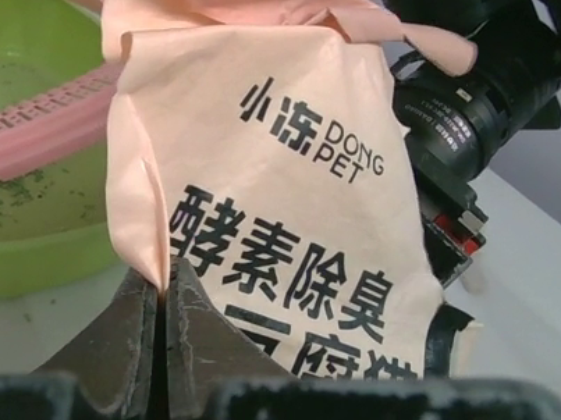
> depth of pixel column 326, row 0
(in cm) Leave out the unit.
16.2
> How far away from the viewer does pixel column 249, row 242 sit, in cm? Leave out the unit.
15.4
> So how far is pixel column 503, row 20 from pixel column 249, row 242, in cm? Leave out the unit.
20.5
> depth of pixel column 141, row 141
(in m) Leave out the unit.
0.118
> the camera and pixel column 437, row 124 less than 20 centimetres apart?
No.
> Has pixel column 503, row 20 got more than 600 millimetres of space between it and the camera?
No.
